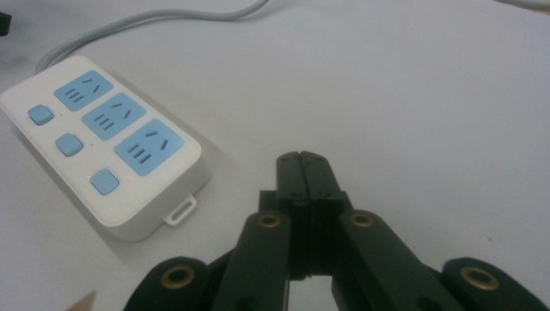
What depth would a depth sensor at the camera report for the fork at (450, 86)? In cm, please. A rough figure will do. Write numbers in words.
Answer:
can't see any fork
Find a small blue square button and give the pixel.
Answer:
(69, 144)
